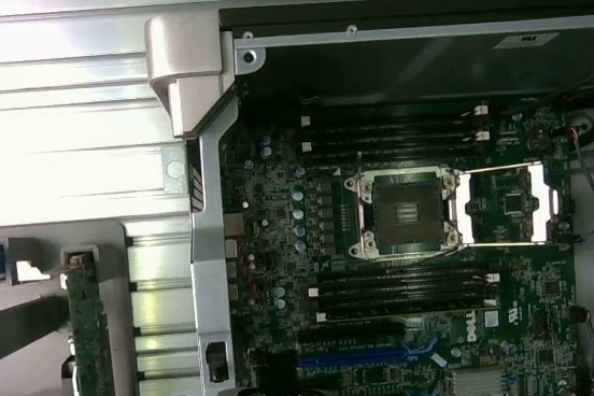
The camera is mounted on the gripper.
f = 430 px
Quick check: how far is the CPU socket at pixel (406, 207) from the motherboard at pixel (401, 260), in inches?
1.8 in
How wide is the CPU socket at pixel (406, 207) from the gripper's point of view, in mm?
80 mm
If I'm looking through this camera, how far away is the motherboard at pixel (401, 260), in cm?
35.3 cm
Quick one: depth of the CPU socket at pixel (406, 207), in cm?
35.1 cm
